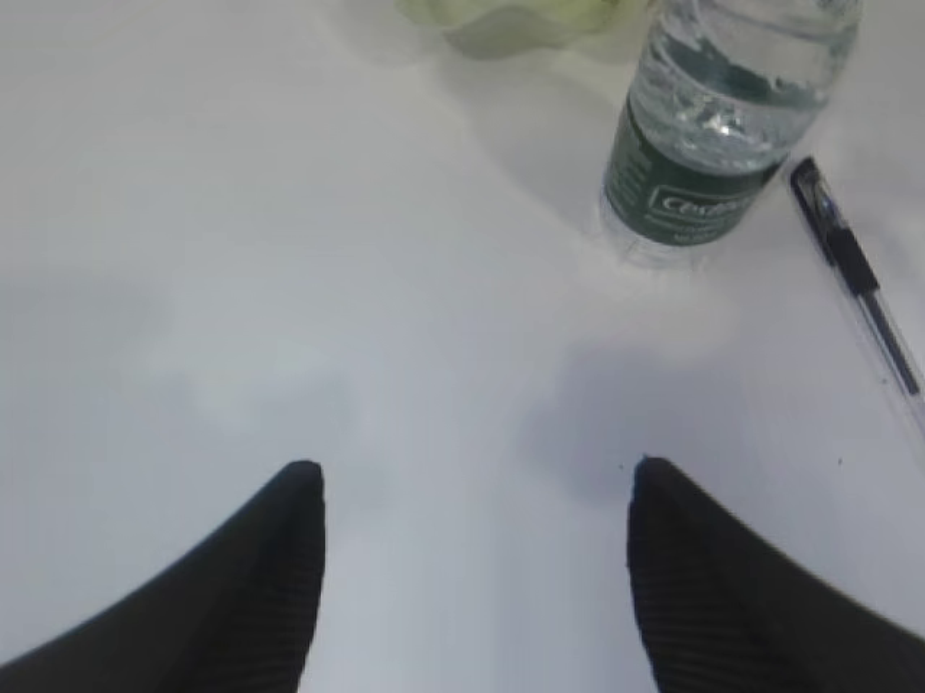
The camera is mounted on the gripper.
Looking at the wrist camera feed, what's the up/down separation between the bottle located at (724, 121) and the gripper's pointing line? 0.052 m up
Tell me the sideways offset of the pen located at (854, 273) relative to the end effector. 0.162 m right
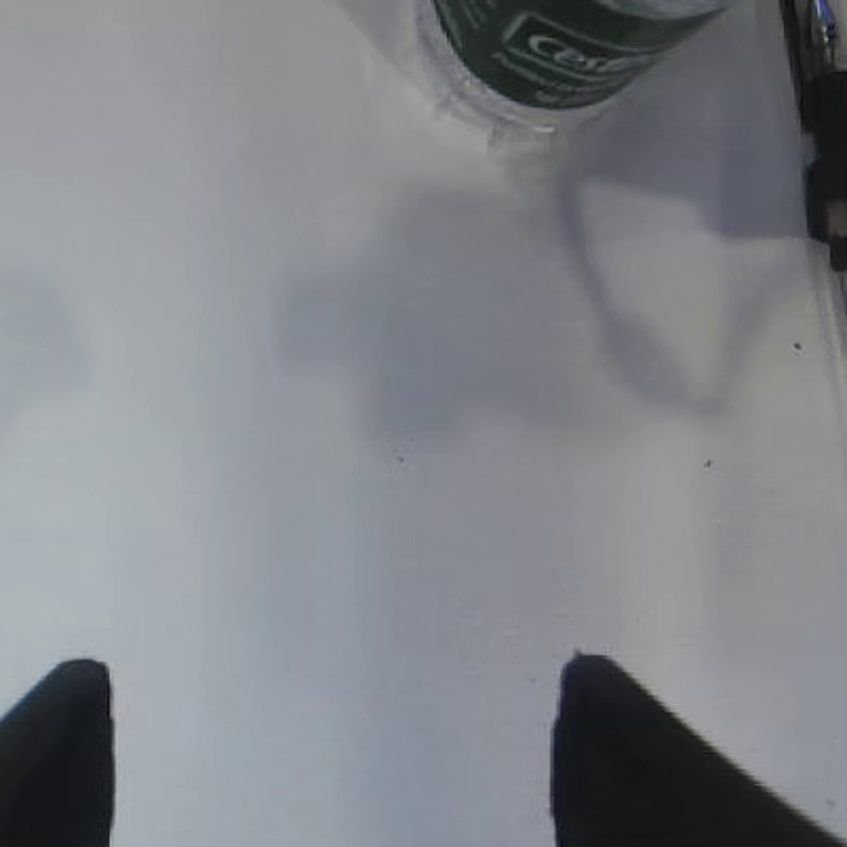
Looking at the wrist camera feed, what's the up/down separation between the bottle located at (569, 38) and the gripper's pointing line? 0.076 m up
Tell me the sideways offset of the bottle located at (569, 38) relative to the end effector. 0.047 m right
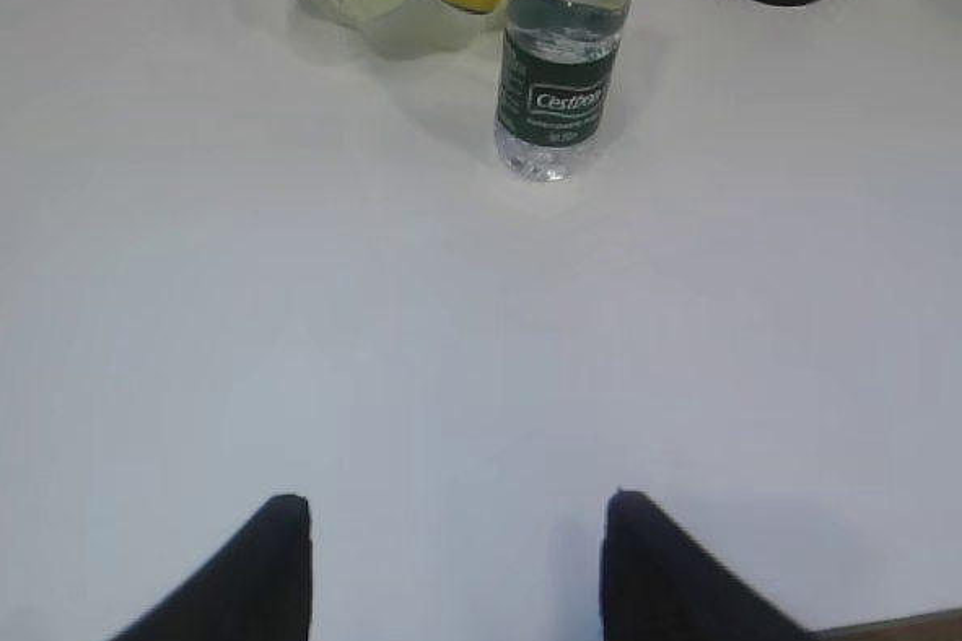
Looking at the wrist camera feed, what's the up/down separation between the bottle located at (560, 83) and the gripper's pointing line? 0.048 m up
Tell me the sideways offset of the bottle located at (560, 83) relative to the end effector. 0.056 m right
